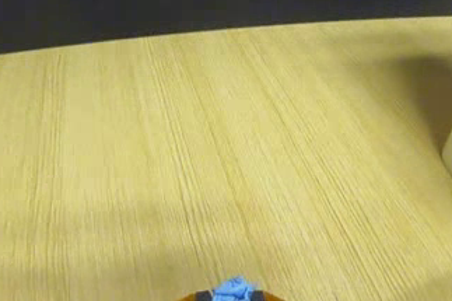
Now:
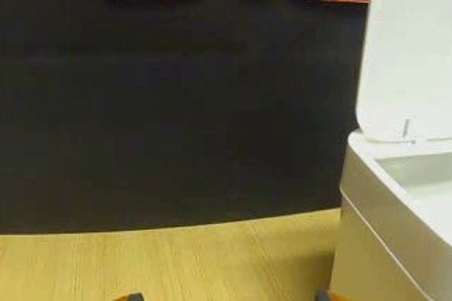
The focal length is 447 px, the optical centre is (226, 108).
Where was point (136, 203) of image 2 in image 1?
[225, 4]
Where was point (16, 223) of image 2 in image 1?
[80, 34]
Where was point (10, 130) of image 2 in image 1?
out of view
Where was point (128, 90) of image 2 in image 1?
out of view
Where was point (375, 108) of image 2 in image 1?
out of view
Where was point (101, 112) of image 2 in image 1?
out of view
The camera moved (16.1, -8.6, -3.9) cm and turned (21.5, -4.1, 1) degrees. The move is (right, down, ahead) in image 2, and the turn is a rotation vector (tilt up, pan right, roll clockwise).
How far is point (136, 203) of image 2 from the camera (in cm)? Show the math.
Match in image 1: (225, 4)
Lens distortion: too large to triangulate
Depth by eye ≈ 59.0 cm
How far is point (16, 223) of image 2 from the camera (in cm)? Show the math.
Match in image 1: (80, 34)
Lens distortion: too large to triangulate
Depth by eye ≈ 57.0 cm
